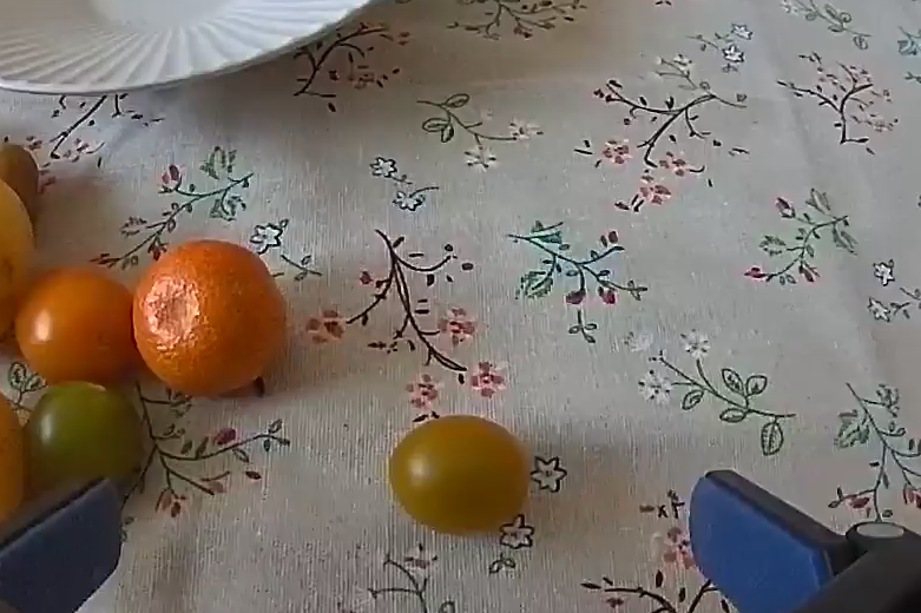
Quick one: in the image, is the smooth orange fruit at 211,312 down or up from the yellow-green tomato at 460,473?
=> up
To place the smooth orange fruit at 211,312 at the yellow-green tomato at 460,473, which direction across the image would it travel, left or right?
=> right
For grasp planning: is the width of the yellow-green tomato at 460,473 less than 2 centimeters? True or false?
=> false
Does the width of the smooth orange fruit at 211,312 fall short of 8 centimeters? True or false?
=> true
